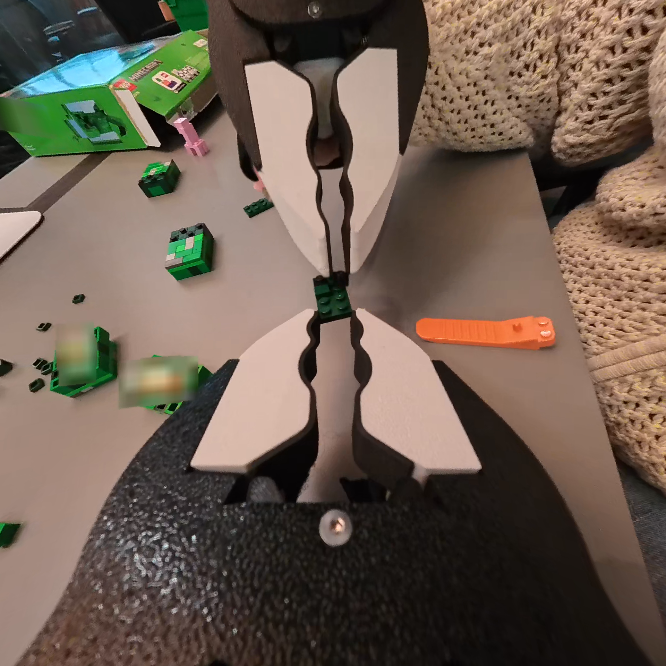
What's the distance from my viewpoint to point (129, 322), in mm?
~228 millimeters

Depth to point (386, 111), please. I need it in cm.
~12.1 centimeters

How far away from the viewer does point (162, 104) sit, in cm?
~37.3 centimeters

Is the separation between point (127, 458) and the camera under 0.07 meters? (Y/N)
N

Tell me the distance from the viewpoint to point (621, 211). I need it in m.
~0.185 meters

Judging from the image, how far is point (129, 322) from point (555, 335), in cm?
~29.7 centimeters

